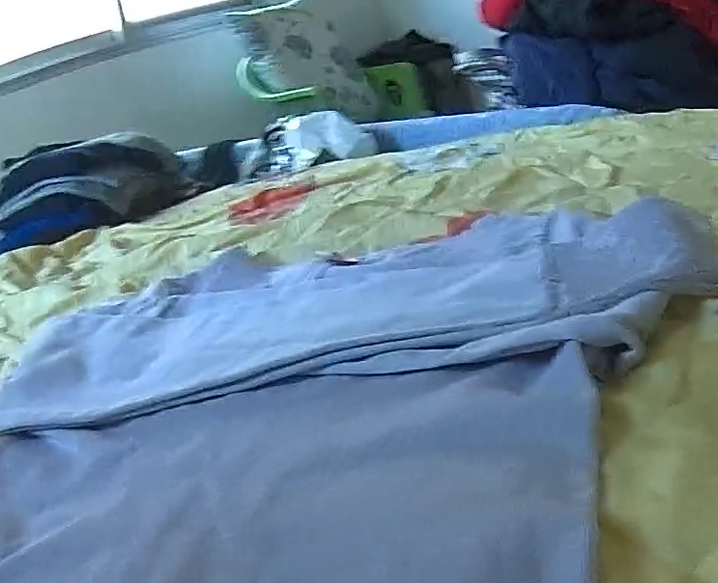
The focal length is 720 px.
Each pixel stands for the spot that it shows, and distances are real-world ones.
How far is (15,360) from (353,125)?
584 millimetres

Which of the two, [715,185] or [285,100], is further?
[285,100]

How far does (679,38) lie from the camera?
1.393m

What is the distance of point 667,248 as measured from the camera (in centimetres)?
30.1

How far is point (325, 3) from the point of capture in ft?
8.978

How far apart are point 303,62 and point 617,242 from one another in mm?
2090

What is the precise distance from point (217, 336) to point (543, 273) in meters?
0.175

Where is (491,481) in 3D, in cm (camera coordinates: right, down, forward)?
(4.0, 5.7, 21.1)

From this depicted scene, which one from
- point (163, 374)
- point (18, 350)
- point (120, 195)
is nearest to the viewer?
point (163, 374)

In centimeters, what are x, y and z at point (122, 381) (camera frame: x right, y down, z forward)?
(-12.7, 4.4, 37.0)

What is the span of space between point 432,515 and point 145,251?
482mm

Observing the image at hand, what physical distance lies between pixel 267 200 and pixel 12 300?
272 mm

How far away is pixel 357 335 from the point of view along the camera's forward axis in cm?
33.1

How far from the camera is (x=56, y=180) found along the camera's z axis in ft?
2.711

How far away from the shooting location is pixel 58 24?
2.139m

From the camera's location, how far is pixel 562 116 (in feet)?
2.499

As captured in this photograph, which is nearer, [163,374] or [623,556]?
[623,556]

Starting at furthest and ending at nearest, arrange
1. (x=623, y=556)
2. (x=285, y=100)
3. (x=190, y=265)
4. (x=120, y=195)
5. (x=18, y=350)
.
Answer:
(x=285, y=100)
(x=120, y=195)
(x=190, y=265)
(x=18, y=350)
(x=623, y=556)

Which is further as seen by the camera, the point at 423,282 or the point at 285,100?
the point at 285,100

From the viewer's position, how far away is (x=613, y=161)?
0.565 meters

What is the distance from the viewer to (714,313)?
0.276 meters

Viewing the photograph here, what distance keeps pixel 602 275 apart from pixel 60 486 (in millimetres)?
256

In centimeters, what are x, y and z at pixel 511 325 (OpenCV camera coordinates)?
(6.3, 1.4, 29.4)
